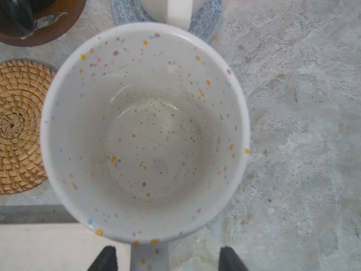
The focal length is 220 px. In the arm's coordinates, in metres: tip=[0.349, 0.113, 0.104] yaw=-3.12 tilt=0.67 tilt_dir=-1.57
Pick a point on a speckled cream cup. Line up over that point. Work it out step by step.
Speckled cream cup: pixel (144, 133)
Going straight down, the gripper lands at: (164, 256)
Gap right in the image ≈ -0.015 m
Gap up in the image ≈ 0.066 m
Image right, in the arm's axes = (cos(yaw), sin(yaw)) = (cos(-3.12), sin(-3.12)) = (-1.000, -0.022)
Image up, in the arm's axes = (-sin(yaw), cos(yaw)) = (0.022, -1.000)
Move = gap right × image right + gap up × image up = -0.015 × (-1.000, -0.022) + 0.066 × (0.022, -1.000) = (0.016, -0.066) m
Target = tip + move = (0.349, 0.113) + (0.016, -0.066) = (0.365, 0.047) m
Length of the move = √(0.016² + (-0.066)²) = 0.068 m
Already lined up (within 0.02 m)? 0.068 ≥ 0.02, so no
